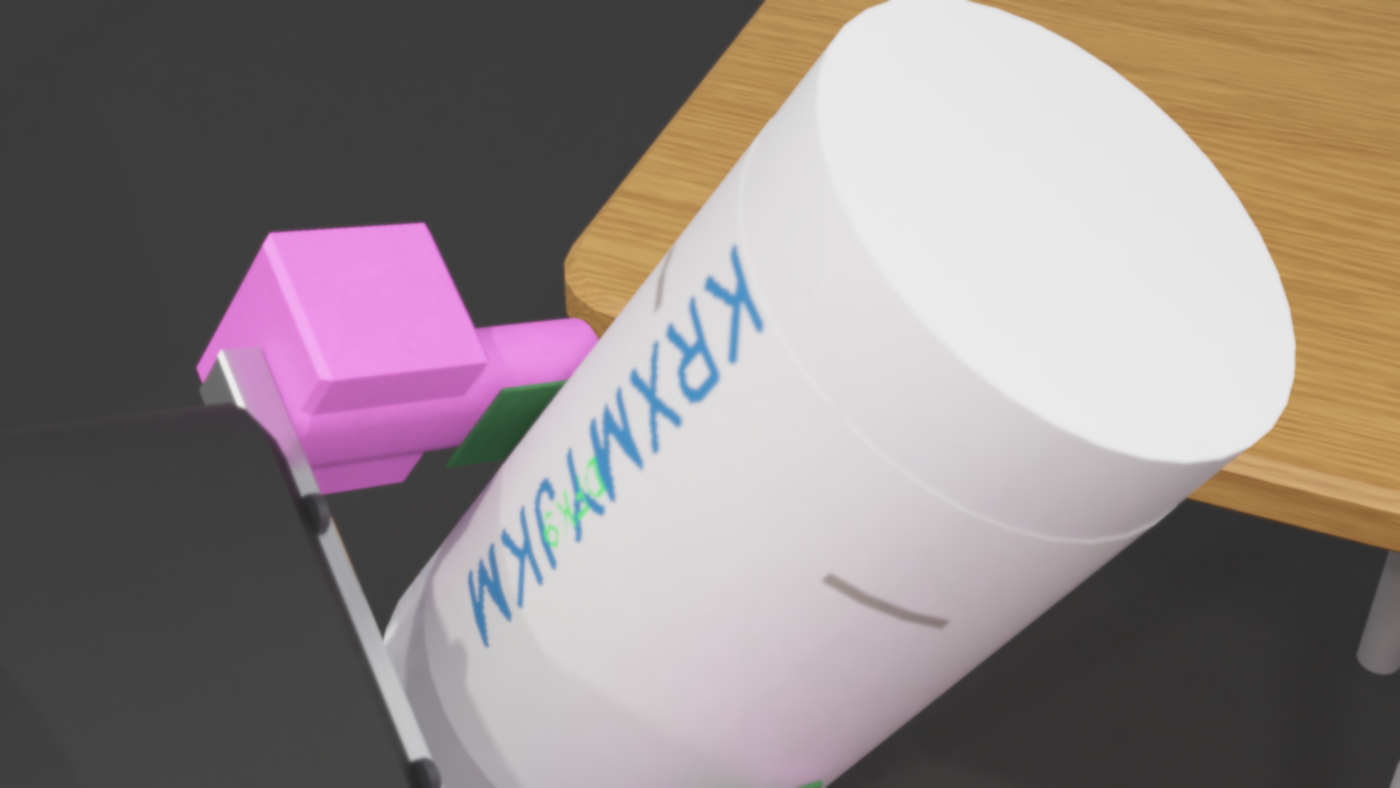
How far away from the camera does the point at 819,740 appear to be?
0.228 m

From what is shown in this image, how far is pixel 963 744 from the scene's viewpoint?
1250mm

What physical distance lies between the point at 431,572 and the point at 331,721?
5.4 centimetres

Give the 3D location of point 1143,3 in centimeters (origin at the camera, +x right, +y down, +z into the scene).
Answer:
(23.7, -20.8, 105.2)

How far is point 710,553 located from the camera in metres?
0.209

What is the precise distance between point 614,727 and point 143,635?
0.057m

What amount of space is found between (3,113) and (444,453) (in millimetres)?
662

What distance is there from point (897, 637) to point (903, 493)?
0.077 feet

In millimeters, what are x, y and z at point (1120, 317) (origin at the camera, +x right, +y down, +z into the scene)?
(42, -8, 197)

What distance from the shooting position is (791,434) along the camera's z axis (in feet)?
0.642

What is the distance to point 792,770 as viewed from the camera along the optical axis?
23.4 cm

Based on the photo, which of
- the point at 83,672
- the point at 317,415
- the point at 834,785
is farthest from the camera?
the point at 834,785

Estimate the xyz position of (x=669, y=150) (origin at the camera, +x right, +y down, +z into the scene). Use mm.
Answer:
(-14, -115, 933)

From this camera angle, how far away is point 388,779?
20.8 cm

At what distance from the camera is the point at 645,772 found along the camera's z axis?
0.235m

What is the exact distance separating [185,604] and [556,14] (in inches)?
72.11

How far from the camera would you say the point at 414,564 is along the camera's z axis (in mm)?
1372

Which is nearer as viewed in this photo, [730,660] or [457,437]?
[730,660]

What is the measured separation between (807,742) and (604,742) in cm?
2.4

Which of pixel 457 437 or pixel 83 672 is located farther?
pixel 457 437

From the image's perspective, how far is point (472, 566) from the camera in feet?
0.807

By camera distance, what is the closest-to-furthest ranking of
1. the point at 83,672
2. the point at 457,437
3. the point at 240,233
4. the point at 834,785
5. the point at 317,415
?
the point at 83,672 → the point at 317,415 → the point at 457,437 → the point at 834,785 → the point at 240,233

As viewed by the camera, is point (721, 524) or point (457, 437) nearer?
point (721, 524)
